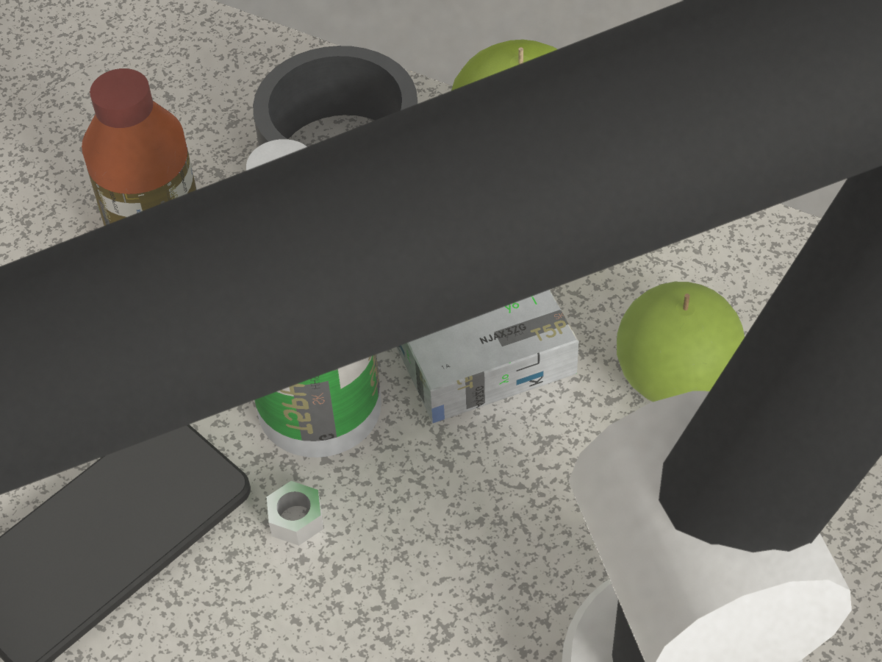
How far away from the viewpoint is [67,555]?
791mm

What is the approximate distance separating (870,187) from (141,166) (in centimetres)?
44.8

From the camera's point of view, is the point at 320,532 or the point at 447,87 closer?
the point at 320,532

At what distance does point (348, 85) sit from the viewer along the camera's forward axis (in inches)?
37.82

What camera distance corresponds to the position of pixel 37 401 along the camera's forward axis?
0.444 m

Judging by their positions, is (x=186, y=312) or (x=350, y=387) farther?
(x=350, y=387)

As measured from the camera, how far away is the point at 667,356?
31.48 inches

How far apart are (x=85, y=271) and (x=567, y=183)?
0.439 ft

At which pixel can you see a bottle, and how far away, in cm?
(133,148), 83.3 cm

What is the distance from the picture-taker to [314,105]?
96.8cm

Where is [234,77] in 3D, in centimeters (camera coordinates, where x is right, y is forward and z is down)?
(-12.7, 100.4, -15.7)

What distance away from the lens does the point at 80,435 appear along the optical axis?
1.482 ft

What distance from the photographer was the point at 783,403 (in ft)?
1.777

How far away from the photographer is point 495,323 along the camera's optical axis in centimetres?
84.2

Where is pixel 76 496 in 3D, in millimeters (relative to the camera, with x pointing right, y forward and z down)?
(-182, 812, 83)

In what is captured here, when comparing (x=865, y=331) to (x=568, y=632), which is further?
(x=568, y=632)

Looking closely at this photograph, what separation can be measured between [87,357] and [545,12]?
5.158ft

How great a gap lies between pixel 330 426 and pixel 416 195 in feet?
1.290
